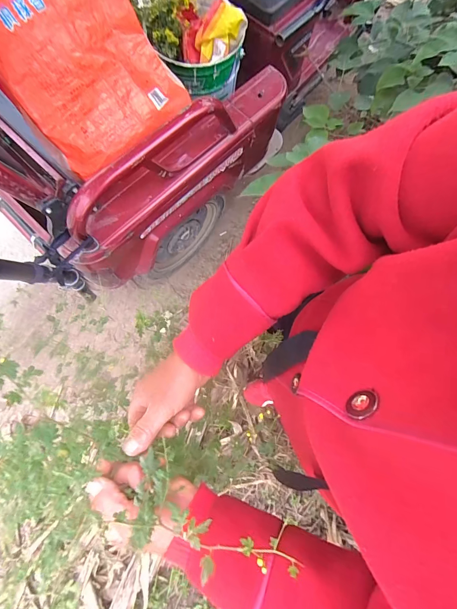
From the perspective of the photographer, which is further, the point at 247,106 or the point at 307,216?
the point at 247,106

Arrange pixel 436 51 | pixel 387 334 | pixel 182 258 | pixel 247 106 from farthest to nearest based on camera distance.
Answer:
pixel 182 258, pixel 247 106, pixel 436 51, pixel 387 334

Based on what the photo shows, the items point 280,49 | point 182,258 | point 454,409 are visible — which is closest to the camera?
point 454,409

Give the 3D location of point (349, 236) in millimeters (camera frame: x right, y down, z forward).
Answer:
(102, -59, 274)

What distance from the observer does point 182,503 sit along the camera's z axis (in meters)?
0.323

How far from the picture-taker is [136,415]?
13.93 inches

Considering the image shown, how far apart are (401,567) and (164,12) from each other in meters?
1.168

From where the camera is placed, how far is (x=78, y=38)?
571mm

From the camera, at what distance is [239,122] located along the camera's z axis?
32.64 inches

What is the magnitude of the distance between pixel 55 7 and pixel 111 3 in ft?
0.404

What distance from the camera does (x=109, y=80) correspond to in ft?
2.081

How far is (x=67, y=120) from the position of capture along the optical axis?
24.62 inches

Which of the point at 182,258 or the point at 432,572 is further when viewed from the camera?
the point at 182,258

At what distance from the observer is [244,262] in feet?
1.007

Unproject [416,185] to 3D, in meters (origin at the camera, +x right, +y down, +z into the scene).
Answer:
(0.132, -0.086, 0.228)

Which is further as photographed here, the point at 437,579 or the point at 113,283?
the point at 113,283

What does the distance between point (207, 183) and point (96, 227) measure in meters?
0.343

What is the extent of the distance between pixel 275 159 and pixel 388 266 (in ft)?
1.059

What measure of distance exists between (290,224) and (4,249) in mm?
1394

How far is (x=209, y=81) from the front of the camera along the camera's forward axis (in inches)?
34.48

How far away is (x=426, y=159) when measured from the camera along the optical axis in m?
0.220

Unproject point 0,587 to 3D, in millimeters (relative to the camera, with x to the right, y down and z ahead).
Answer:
(-735, 902, 1047)
